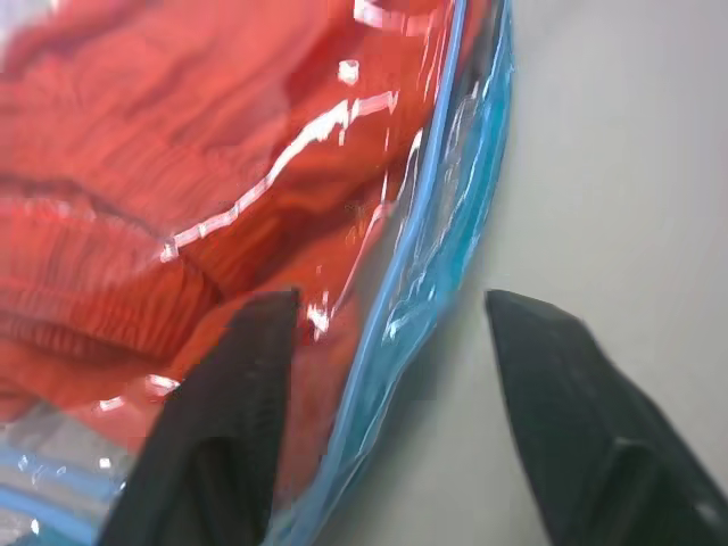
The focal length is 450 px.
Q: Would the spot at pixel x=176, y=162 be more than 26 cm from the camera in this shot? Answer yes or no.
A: no
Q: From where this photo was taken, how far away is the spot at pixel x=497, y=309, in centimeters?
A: 9.2 cm
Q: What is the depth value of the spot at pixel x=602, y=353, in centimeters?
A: 7.3 cm
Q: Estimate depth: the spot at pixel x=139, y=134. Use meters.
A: 0.156 m
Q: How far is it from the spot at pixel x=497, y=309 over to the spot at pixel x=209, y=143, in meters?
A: 0.108 m
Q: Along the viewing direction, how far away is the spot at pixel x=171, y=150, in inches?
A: 5.9 in
